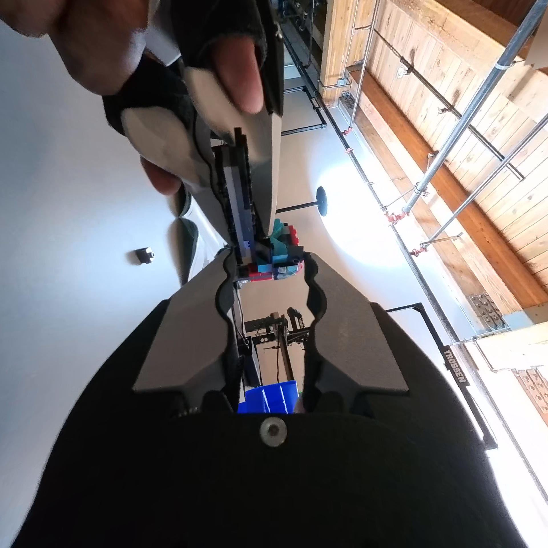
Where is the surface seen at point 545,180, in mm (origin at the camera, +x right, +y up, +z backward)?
(2358, 810, -1998)

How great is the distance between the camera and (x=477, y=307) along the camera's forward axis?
2.608m

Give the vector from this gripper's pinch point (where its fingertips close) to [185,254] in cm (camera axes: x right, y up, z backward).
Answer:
(-11.1, 1.0, -14.1)

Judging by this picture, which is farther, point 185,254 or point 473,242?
point 473,242

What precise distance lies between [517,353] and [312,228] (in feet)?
8.087

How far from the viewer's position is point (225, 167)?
104 millimetres

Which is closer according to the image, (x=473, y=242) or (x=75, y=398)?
(x=75, y=398)

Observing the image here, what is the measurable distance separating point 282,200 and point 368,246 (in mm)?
1474

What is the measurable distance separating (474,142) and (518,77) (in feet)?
2.646

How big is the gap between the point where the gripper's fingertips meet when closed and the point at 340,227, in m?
3.425

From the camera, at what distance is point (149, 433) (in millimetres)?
51

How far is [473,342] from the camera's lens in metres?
2.261

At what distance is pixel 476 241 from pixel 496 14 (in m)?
2.017

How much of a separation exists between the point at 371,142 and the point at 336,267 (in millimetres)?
2415

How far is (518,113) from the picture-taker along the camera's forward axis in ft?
6.848

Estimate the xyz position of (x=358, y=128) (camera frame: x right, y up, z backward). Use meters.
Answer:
(1.490, 2.564, -4.062)

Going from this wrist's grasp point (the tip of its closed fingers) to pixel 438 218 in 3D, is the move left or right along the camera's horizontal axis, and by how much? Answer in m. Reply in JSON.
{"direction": "right", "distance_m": 2.044}

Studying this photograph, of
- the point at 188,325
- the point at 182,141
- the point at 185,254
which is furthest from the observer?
the point at 185,254

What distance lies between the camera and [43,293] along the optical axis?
9.6 centimetres

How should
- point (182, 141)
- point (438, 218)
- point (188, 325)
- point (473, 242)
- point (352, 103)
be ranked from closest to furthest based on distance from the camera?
point (188, 325) → point (182, 141) → point (473, 242) → point (438, 218) → point (352, 103)

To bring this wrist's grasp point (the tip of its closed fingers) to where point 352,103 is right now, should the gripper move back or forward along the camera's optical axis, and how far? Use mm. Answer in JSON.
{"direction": "forward", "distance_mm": 4143}

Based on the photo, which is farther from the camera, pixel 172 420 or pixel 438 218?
pixel 438 218

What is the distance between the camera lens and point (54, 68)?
131 millimetres

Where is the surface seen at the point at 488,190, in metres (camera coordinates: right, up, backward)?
(2.325, 0.903, -2.496)

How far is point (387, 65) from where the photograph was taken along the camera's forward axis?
3.573m

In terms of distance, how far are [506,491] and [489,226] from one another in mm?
2530

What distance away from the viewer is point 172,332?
0.078m
